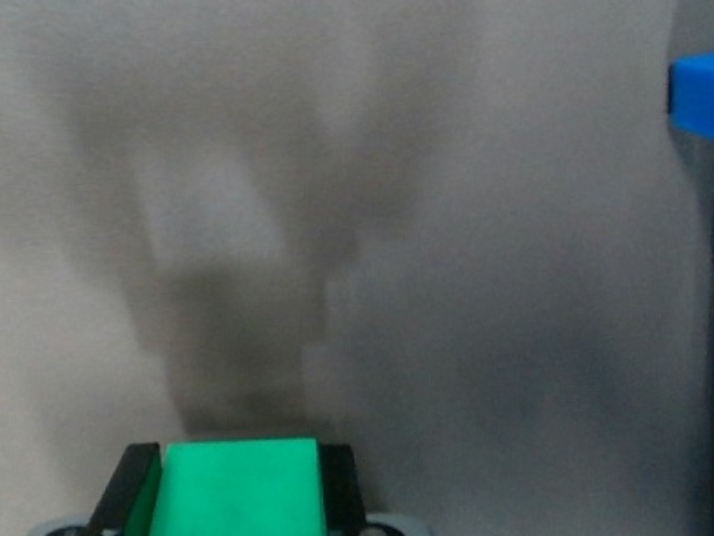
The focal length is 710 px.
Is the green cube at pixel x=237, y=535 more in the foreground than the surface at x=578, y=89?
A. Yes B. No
A
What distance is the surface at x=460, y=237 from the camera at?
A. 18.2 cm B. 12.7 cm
A
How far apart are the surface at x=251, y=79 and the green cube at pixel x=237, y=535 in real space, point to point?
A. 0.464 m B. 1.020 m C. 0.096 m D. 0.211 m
C
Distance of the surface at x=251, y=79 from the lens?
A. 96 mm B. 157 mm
B
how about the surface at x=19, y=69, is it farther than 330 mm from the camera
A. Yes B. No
B
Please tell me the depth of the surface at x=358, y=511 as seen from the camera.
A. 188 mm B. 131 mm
B
